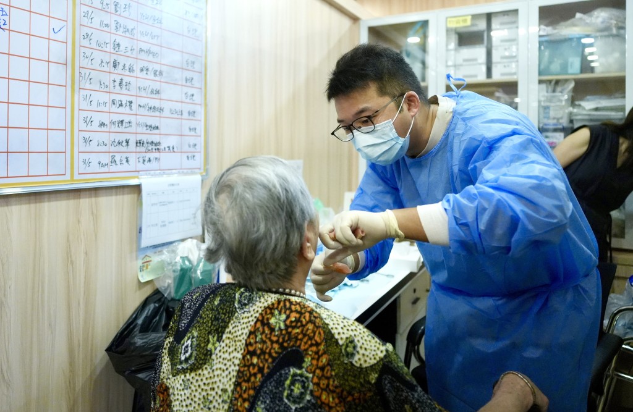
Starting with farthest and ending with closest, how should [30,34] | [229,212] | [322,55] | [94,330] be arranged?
[322,55]
[94,330]
[30,34]
[229,212]

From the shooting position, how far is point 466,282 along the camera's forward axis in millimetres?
1297

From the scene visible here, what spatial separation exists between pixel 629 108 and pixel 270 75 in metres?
1.97

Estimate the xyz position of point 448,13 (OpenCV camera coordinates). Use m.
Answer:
(0.84, -1.22, 2.94)

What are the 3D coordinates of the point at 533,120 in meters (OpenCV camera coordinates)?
(1.31, -0.52, 2.79)

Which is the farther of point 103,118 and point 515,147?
point 103,118

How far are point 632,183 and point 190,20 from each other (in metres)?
2.33

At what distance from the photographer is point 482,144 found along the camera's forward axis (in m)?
1.12

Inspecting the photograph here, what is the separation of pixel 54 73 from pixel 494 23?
2584mm

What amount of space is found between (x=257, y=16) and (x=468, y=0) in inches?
73.8

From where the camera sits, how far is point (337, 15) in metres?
2.90

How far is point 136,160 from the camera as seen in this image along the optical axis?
152 centimetres

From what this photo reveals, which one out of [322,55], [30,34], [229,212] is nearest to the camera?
[229,212]

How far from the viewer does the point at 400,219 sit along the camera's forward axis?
1023mm

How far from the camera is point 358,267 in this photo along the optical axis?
1421mm

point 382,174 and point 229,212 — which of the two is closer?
point 229,212

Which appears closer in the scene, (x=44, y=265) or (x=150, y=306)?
(x=44, y=265)

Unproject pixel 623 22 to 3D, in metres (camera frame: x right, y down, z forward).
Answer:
(1.74, -1.04, 2.63)

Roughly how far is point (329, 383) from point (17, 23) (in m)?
1.15

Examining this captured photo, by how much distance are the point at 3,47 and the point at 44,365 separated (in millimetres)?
857

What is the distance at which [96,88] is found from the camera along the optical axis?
137cm

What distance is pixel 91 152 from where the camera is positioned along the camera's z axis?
4.49 ft

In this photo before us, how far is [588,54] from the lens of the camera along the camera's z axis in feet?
9.05
